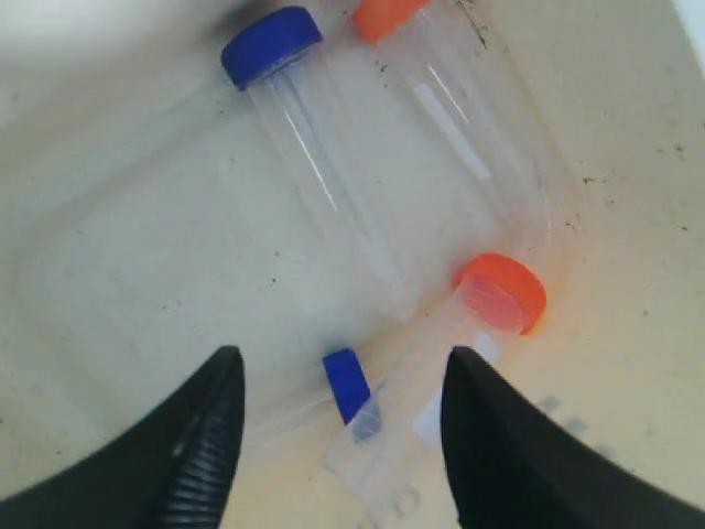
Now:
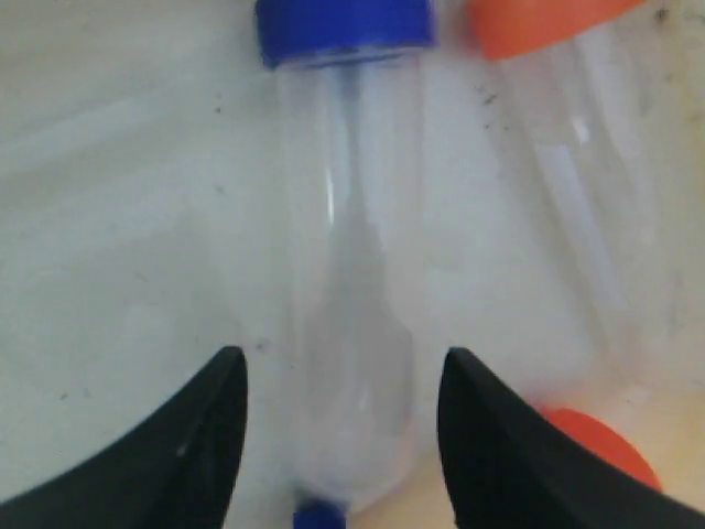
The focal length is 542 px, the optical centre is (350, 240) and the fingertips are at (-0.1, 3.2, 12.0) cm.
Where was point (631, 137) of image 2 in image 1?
[463, 68]
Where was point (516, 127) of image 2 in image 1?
[401, 81]
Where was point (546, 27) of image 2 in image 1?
[392, 16]
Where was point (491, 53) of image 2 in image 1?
[370, 39]
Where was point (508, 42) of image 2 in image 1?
[376, 30]
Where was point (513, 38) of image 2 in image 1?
[378, 27]
